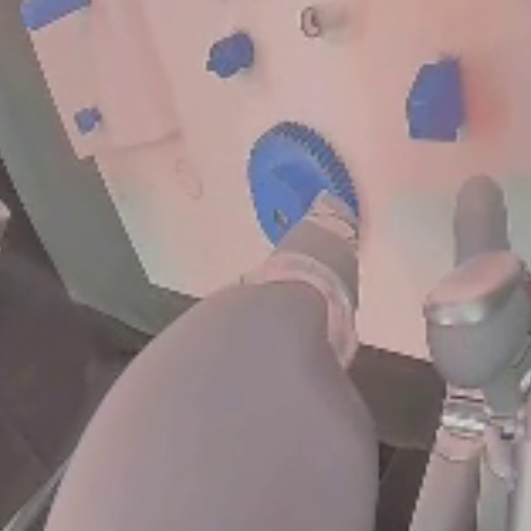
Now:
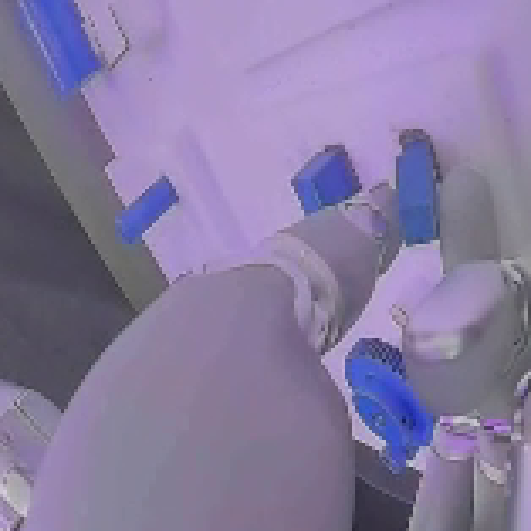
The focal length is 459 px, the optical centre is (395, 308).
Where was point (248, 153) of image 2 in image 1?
out of view
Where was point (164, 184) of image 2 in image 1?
out of view
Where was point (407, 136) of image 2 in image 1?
out of view
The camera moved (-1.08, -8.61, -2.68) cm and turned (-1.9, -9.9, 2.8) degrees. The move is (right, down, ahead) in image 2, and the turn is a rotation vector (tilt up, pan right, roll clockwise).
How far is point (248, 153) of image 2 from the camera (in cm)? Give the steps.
Match in image 1: out of view, so can't triangulate
Estimated depth ≈ 19.6 cm
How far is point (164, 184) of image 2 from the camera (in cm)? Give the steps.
Match in image 1: out of view, so can't triangulate
Estimated depth ≈ 24.6 cm
